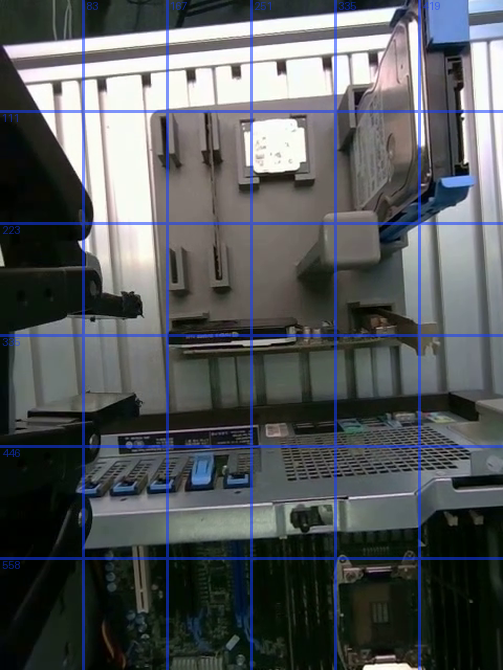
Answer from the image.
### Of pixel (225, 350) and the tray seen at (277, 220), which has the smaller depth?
pixel (225, 350)

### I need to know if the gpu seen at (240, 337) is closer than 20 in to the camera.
yes

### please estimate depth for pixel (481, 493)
8.1 in

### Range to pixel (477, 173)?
14.0 in

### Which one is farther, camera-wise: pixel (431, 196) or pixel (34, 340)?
pixel (34, 340)

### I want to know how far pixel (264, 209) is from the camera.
13.9 in

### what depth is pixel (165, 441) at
13.7 in

